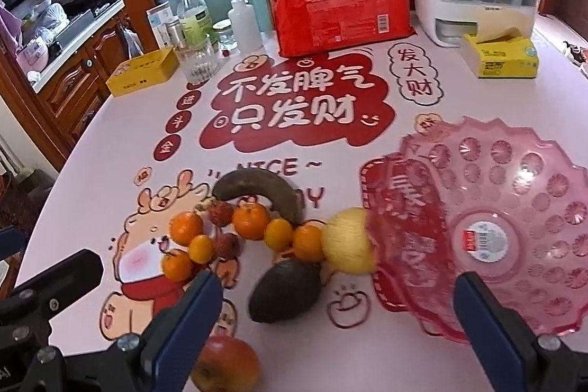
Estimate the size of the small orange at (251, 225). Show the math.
Actual size ≈ 4.2 cm
Edge pixels: (251, 203), (251, 239)
Size in pixels = 239 - 203 = 36 px
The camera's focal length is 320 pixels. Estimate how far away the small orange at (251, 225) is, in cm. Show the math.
Depth = focal length * actual size / size in pixels = 320 * 4.2 / 36 = 37.3 cm
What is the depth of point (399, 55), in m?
0.607
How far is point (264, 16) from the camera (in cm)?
74.9
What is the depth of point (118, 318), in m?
0.321
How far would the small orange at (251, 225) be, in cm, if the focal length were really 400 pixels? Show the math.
Depth = focal length * actual size / size in pixels = 400 * 4.2 / 36 = 46.7 cm
